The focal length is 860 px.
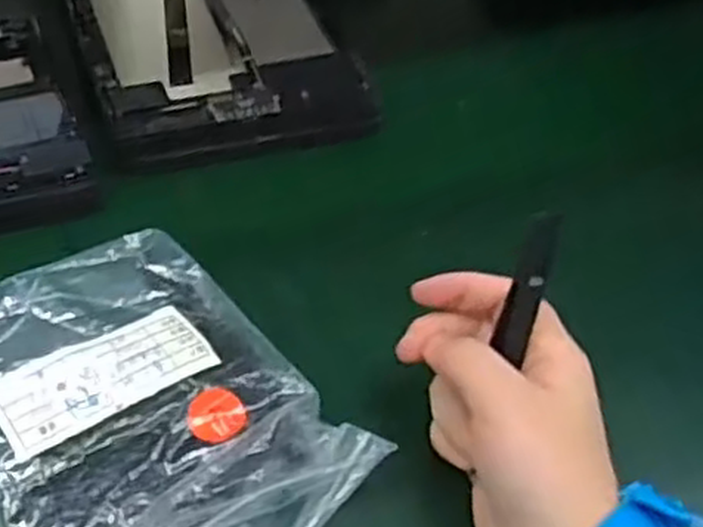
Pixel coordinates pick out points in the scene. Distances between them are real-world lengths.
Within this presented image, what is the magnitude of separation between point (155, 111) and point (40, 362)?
6.94 inches

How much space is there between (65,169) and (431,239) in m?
0.191

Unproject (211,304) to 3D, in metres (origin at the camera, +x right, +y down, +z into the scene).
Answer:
(-0.067, 0.019, 0.398)

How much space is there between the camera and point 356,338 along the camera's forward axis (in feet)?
1.356

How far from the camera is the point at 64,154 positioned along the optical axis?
0.431 metres

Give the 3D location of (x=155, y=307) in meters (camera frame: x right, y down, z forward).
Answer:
(-0.091, 0.020, 0.386)

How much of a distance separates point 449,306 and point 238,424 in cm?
9.9

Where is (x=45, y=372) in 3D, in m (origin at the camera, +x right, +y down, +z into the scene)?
(-0.128, 0.045, 0.339)

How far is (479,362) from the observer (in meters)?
0.328

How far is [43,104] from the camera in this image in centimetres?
45.7

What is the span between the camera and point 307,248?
0.441 metres

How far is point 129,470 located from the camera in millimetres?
331

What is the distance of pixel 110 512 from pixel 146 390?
55mm

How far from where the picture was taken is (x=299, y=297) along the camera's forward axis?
1.394ft

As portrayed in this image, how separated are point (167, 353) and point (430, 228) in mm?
164

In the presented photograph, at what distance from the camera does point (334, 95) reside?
0.491 m

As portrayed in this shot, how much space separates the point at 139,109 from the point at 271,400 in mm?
188

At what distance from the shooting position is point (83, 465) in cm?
32.7
